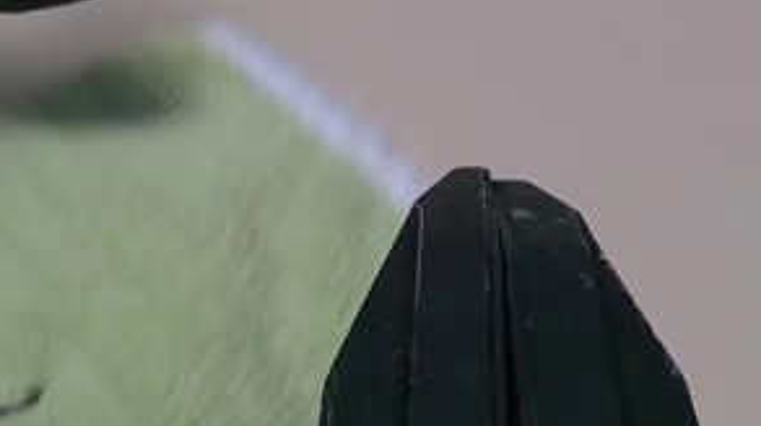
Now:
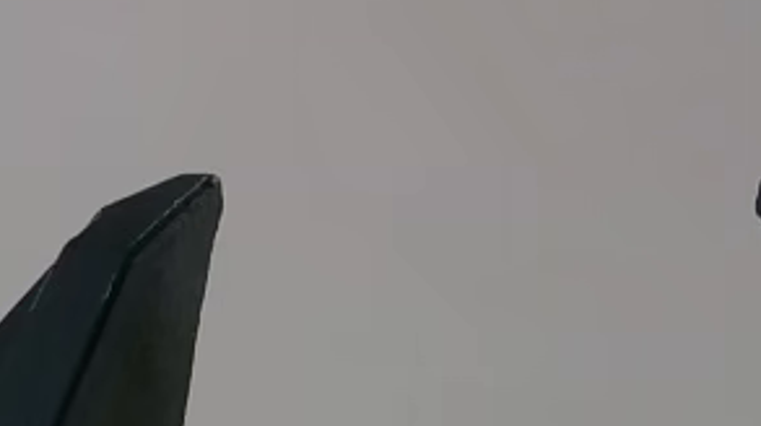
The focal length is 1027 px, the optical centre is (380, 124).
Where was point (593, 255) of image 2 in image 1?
out of view
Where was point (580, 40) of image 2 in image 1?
[583, 173]
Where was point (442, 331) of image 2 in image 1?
out of view
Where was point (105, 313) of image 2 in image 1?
on the gripper
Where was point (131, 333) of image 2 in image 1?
on the gripper
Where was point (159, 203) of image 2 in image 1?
on the gripper
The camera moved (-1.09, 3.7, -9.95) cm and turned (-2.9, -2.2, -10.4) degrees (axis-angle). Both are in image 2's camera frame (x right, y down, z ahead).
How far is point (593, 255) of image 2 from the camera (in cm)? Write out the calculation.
Match in image 1: out of view, so can't triangulate
Estimated depth ≈ 27.2 cm
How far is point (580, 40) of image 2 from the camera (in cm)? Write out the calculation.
Match in image 1: (583, 173)
Lens distortion: small
Corrected for the turn = (583, 173) rotated by (2.9, 2.2, 10.4) degrees = (616, 161)
Disparity in y = 161 − 40 = 121 px
Pixels from centre = 161 − 124 = 37 px
Depth = (focal length × move down − pixels from centre × move ahead) ÷ disparity = (1027 × 3.7 − 37 × (-9.95)) ÷ 121 = (3799.9 − (-368.15)) ÷ 121 = 4168.05 ÷ 121 = 34.4 cm
